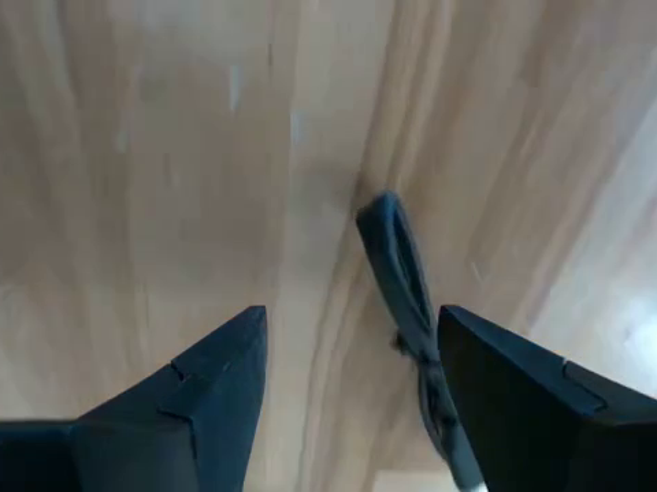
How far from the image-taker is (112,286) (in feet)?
0.378

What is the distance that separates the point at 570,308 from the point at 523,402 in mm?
77

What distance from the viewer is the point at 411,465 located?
0.578 ft

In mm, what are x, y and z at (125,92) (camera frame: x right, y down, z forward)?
(-41, -31, 88)

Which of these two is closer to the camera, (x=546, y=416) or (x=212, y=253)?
(x=546, y=416)

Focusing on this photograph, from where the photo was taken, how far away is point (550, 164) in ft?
0.350

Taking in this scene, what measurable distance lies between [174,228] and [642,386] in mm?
170

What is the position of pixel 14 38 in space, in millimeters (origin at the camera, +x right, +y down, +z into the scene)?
(-59, -39, 81)

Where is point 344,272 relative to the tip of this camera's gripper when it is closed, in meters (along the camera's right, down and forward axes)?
(-0.004, -0.012, 0.010)

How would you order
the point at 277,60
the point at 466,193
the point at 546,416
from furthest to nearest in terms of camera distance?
the point at 466,193 > the point at 277,60 > the point at 546,416

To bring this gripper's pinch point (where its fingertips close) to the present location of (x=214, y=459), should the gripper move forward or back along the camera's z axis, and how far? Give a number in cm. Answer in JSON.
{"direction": "back", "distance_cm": 4.3}

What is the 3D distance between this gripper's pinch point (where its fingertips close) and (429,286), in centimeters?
2.6

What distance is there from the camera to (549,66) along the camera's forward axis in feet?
0.306

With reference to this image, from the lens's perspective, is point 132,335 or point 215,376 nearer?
point 215,376

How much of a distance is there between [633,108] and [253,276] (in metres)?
0.098

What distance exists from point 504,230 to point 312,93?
62 millimetres

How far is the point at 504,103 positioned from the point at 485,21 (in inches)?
0.71

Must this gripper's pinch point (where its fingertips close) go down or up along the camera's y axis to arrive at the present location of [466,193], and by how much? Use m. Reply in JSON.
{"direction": "up", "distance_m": 0.032}

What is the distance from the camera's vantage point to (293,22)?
8.4 cm

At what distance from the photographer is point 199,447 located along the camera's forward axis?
2.35 inches

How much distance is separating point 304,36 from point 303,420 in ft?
0.404

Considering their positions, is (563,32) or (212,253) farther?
(212,253)

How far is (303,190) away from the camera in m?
0.105

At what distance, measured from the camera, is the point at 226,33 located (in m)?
0.084

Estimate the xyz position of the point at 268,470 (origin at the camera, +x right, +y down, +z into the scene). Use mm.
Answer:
(-23, 88, 172)

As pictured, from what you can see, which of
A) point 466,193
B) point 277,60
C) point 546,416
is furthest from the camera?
point 466,193

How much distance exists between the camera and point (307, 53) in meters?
0.087
